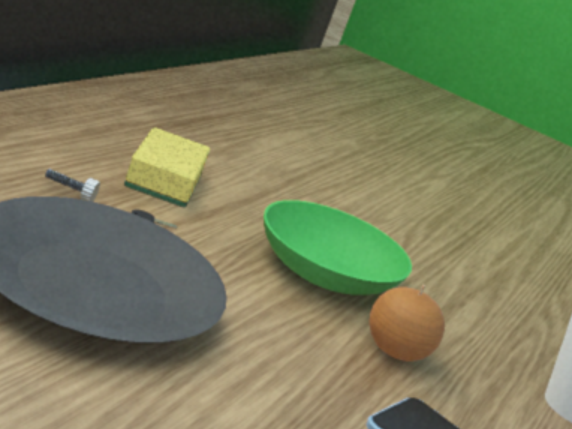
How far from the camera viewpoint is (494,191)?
1.466 m

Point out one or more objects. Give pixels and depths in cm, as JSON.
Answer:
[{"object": "sponge", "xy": [166, 167], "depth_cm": 100.9}, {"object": "bolt", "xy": [75, 185], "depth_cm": 94.6}]

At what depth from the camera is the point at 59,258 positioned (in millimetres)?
827

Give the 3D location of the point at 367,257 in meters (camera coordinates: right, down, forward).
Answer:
(0.085, 0.044, 1.040)

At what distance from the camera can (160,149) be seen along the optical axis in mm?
1048

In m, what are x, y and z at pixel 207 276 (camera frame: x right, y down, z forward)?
(-0.069, 0.054, 0.857)

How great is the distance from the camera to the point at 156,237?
893 mm

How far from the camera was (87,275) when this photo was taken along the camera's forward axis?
820 millimetres

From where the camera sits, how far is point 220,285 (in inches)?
33.19

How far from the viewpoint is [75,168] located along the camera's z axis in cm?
101.4

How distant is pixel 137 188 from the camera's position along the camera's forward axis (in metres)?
1.016
